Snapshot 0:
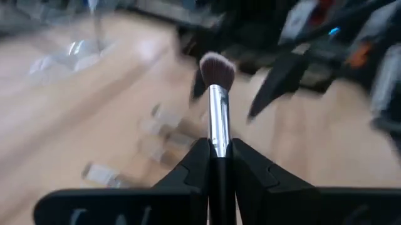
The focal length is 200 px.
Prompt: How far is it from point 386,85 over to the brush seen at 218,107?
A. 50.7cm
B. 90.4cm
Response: A. 50.7cm

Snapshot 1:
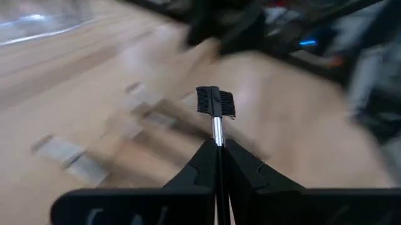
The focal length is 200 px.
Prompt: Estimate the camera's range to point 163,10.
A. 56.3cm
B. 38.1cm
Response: A. 56.3cm

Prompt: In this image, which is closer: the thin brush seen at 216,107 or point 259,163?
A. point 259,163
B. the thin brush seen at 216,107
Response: A. point 259,163

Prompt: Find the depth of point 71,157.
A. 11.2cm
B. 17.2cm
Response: B. 17.2cm

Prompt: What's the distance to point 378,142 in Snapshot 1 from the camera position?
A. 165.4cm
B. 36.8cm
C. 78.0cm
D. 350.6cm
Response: B. 36.8cm

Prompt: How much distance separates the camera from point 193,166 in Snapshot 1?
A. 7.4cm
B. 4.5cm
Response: A. 7.4cm

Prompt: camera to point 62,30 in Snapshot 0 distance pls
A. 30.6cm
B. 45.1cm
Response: B. 45.1cm

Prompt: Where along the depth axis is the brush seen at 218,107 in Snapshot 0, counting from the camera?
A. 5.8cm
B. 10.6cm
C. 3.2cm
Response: B. 10.6cm

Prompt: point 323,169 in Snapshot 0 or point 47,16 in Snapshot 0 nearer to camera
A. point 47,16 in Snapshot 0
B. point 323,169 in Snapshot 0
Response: B. point 323,169 in Snapshot 0

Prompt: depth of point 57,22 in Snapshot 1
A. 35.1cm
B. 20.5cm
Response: A. 35.1cm

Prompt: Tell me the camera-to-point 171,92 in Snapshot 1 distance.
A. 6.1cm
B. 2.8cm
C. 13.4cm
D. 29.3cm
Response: D. 29.3cm

